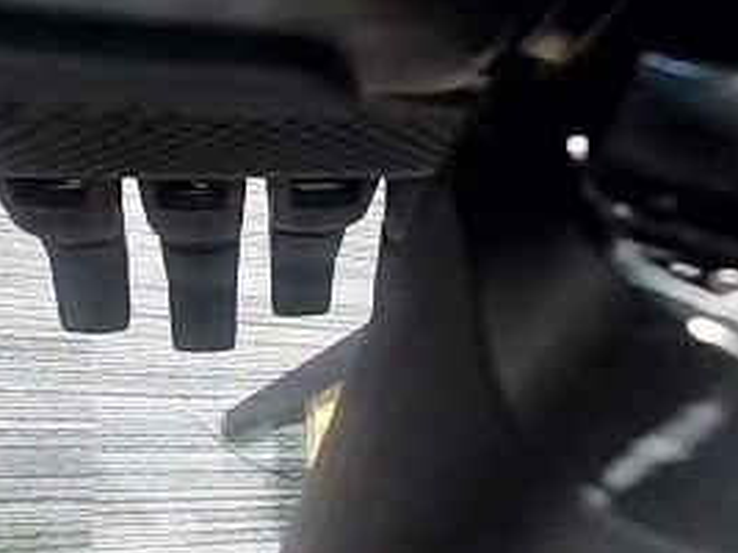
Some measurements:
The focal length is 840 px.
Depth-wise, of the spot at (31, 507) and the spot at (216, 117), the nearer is the spot at (216, 117).
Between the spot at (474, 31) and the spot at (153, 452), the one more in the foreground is the spot at (474, 31).
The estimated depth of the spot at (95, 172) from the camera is 96 mm.
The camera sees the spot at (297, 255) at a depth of 151 mm.
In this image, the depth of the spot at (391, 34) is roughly 61 mm.
